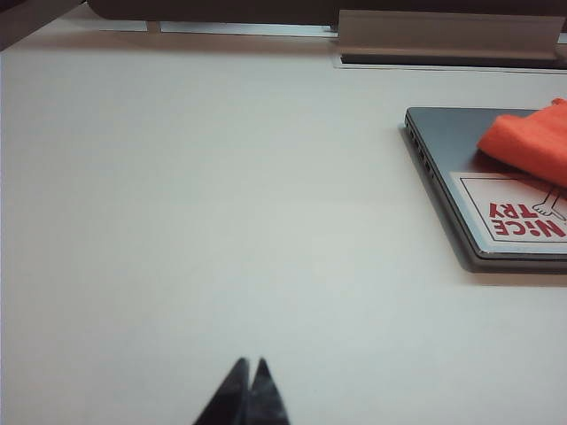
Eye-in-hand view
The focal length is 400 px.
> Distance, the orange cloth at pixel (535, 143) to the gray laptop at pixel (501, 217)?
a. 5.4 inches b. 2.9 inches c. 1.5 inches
b
